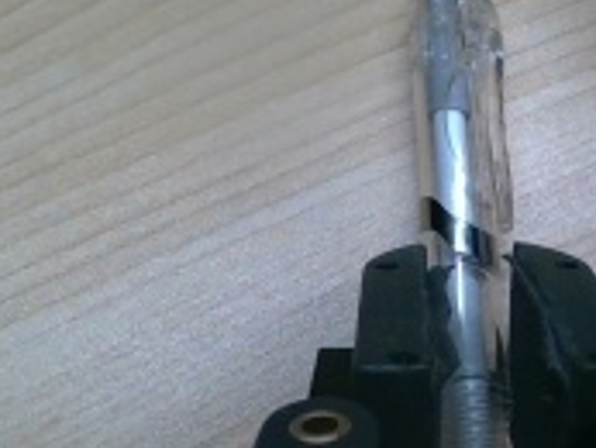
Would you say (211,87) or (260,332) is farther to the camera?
(211,87)

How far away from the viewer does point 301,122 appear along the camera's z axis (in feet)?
0.444

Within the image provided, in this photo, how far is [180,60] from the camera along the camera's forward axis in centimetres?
14.5

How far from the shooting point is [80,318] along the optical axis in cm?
12.4

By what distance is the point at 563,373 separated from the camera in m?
0.073

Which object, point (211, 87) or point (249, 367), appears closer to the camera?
point (249, 367)

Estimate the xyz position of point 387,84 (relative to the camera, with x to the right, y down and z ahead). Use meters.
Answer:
(0.017, -0.025, 0.136)

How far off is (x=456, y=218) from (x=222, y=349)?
43 mm

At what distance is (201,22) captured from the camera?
149mm

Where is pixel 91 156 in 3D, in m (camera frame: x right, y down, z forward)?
(-0.036, -0.012, 0.138)

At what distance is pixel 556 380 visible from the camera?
2.97 inches

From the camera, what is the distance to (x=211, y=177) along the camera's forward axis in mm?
133

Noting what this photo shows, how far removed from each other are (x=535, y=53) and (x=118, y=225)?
80 millimetres

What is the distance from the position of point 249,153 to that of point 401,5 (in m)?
0.042

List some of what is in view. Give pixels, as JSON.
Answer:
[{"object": "clear pen", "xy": [459, 163]}]

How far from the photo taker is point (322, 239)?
12.4cm

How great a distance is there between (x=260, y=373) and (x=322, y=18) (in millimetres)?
70
